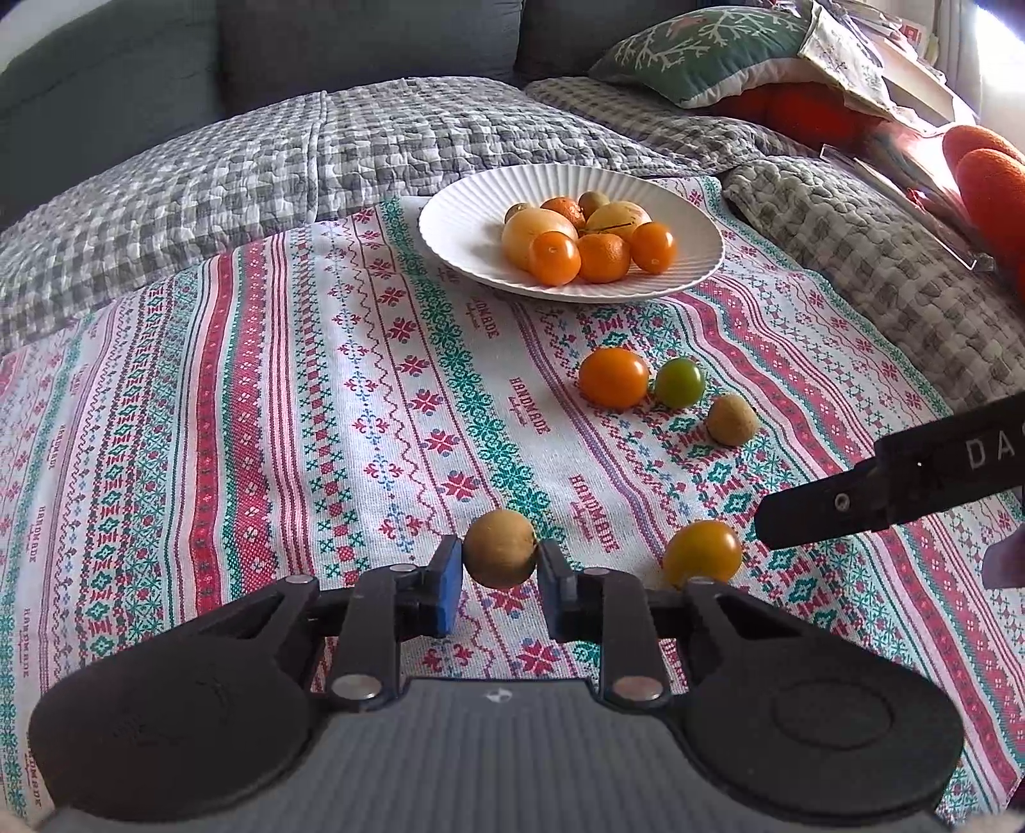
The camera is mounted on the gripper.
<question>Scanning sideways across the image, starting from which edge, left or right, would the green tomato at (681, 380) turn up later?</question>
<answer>left</answer>
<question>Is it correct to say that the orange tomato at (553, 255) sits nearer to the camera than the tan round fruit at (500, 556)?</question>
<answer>no</answer>
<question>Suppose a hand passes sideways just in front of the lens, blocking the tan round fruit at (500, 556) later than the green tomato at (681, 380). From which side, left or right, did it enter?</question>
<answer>right</answer>
